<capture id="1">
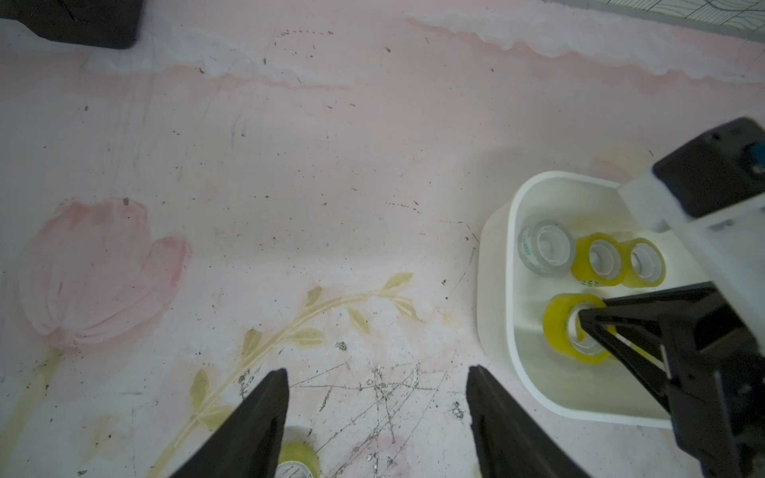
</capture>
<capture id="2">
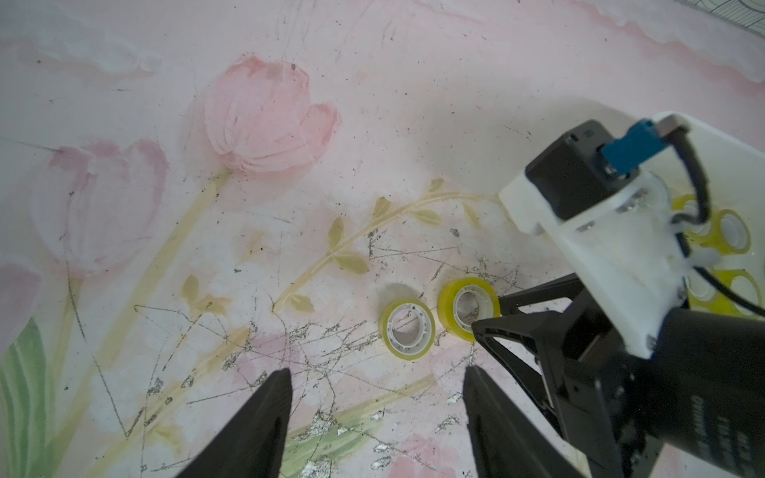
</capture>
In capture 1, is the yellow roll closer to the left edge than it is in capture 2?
no
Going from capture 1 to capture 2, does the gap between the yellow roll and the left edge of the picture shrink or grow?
shrink
